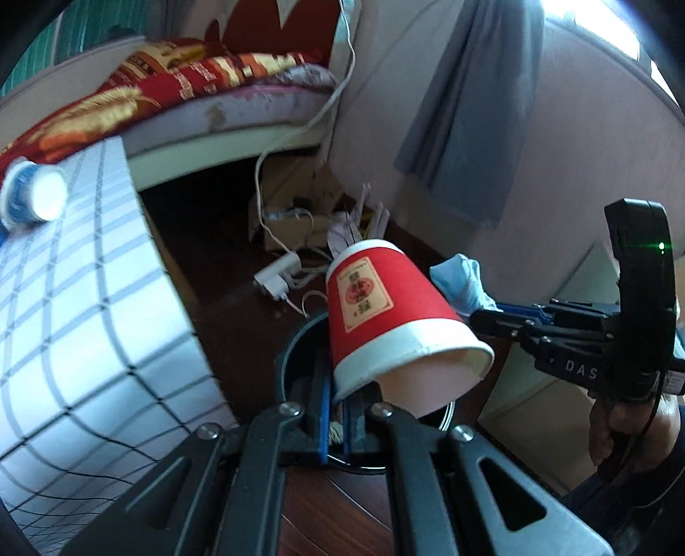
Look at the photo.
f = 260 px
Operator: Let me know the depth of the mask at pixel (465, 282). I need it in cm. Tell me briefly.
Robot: The depth is 16.5 cm.
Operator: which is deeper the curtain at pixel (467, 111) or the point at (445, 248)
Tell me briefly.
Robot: The point at (445, 248), by depth.
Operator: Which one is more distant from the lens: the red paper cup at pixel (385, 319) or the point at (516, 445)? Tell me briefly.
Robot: The point at (516, 445) is more distant.
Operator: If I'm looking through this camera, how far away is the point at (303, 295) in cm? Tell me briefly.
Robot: Its depth is about 68.7 cm.
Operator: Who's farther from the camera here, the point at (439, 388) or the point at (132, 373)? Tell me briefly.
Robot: The point at (439, 388) is further.
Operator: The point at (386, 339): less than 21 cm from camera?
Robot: Yes
